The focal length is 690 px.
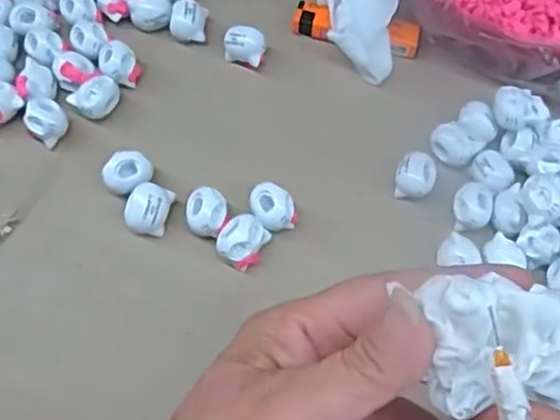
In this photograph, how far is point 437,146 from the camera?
38.6 centimetres

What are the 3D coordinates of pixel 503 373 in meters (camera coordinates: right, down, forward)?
(0.063, 0.046, 0.188)

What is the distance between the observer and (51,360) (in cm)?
35.1

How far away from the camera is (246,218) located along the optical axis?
1.165ft

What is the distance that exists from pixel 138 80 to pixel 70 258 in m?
0.120

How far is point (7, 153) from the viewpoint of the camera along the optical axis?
1.343ft

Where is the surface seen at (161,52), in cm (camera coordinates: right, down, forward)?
(-7.2, -9.8, 44.1)

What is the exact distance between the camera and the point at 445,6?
0.395m

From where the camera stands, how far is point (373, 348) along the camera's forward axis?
0.671 ft

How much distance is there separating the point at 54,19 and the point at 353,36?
18.7 cm

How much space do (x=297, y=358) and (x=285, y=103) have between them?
0.235 metres

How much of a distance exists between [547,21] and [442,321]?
0.270 metres

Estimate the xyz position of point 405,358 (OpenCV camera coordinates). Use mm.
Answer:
(37, 44, 201)

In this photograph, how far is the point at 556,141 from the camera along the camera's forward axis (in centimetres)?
37.5

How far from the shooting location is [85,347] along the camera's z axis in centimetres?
35.5

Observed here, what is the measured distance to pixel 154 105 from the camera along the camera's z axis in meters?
0.425

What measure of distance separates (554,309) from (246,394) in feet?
0.309

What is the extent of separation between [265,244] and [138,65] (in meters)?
0.144
